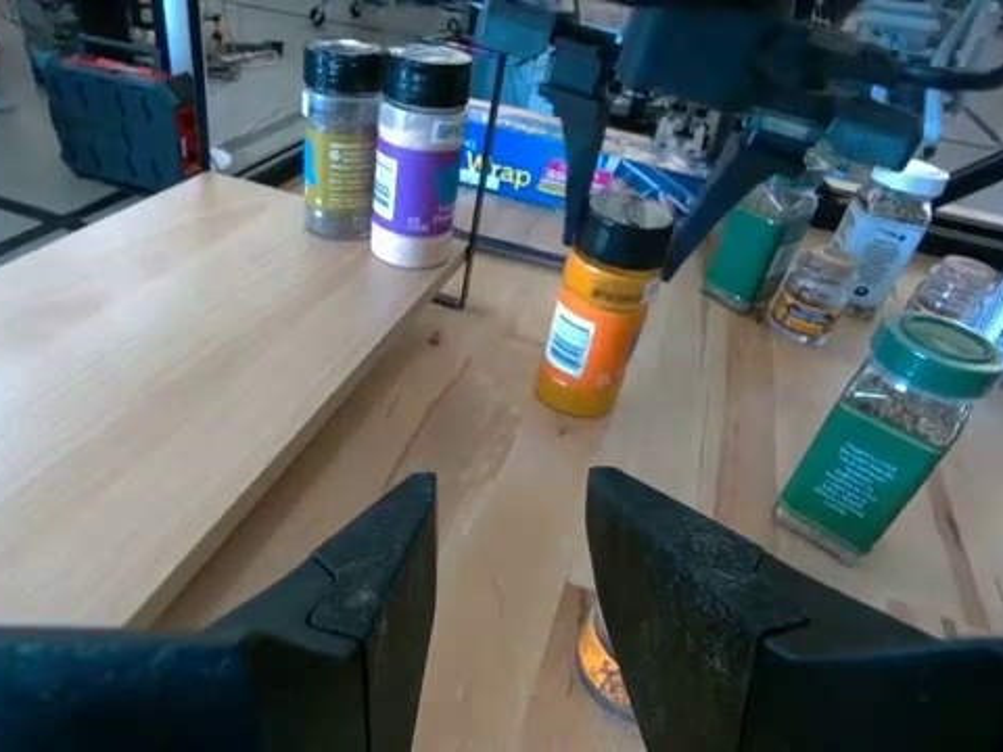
Would a small pan to the left move the dark-lidded jar at pixel [932, 366] closer to the edge of the picture? Answer: yes
If someone pokes the right side of the dark-lidded jar at pixel [932, 366] from the camera's perspective, does it slide closer or farther with respect to the orange-labelled jar at pixel [613, 264]? Answer: closer
